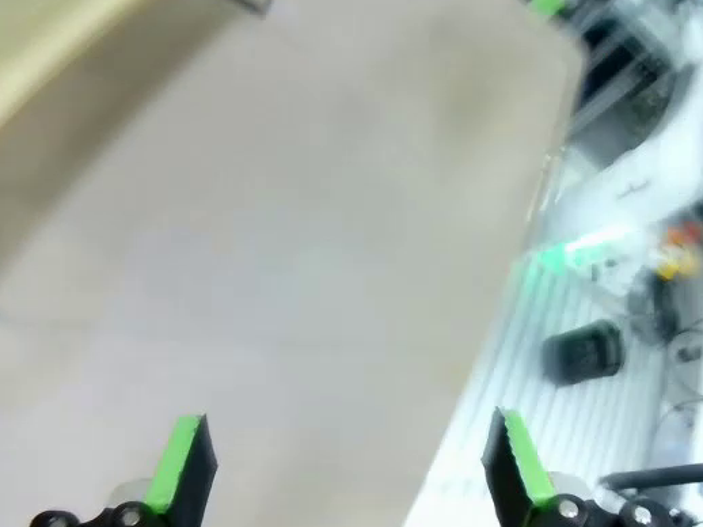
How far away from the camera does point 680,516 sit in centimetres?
56.9

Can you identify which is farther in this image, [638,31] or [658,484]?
[638,31]

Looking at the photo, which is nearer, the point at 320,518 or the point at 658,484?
the point at 320,518

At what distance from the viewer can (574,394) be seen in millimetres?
695

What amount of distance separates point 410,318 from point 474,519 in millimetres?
316

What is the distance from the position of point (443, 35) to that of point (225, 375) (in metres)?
0.503

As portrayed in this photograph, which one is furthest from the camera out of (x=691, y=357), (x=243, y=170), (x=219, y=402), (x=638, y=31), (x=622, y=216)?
(x=638, y=31)

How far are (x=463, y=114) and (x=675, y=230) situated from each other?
0.574m

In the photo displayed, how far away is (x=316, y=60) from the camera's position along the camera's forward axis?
19.76 inches

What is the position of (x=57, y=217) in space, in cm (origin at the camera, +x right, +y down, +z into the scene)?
(-23.8, -3.9, 35.0)

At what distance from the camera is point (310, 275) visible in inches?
16.67

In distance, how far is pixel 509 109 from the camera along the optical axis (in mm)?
603

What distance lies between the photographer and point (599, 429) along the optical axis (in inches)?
27.38

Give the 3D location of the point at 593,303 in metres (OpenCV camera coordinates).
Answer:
(0.412, 0.064, 0.766)

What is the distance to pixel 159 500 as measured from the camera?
0.297 ft

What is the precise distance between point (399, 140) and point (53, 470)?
17.57 inches

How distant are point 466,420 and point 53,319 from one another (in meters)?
0.494

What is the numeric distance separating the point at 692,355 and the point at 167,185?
927 millimetres

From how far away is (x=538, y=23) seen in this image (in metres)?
0.720

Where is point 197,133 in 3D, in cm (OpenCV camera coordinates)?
(-13.9, -11.9, 42.2)

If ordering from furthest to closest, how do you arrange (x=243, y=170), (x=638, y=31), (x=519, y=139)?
(x=638, y=31)
(x=519, y=139)
(x=243, y=170)

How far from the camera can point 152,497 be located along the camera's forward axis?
0.300 feet

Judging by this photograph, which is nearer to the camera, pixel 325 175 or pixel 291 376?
pixel 291 376
